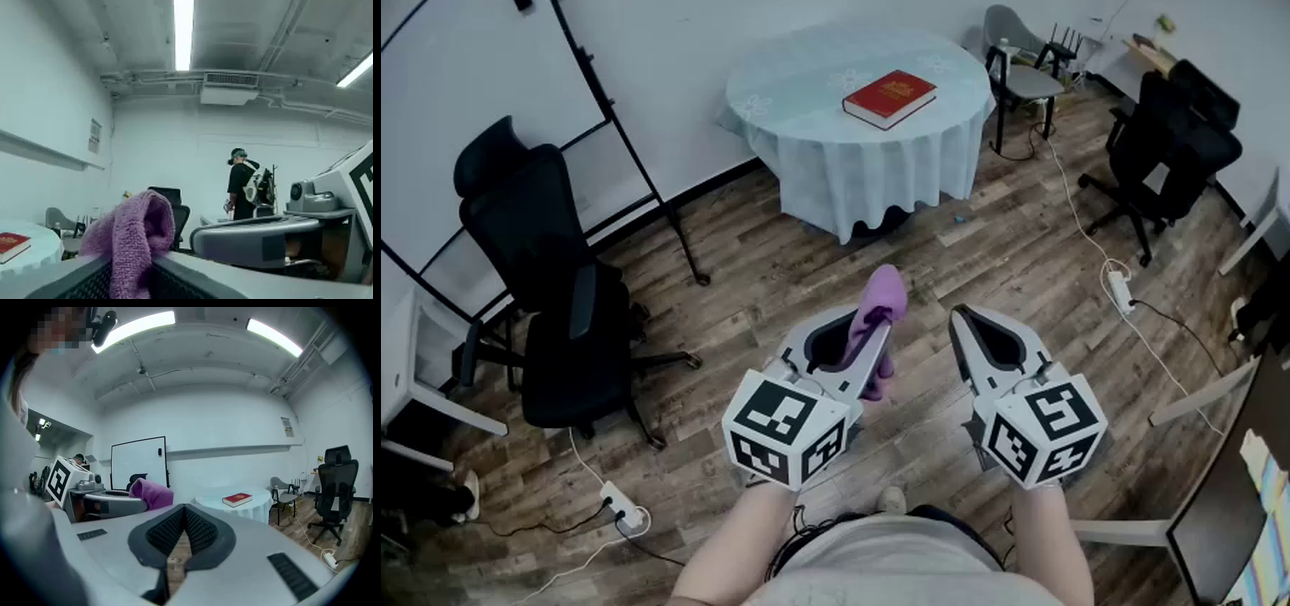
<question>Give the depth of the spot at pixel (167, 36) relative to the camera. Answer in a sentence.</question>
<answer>The spot at pixel (167, 36) lies at roughly 240 cm from the camera.</answer>
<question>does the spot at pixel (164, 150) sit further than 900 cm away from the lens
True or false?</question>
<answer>False.</answer>
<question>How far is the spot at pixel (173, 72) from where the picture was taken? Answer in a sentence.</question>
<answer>The spot at pixel (173, 72) is at a depth of 322 cm.</answer>
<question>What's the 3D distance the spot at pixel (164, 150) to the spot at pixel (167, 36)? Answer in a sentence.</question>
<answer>The spot at pixel (164, 150) and the spot at pixel (167, 36) sit about 193 cm from each other.</answer>
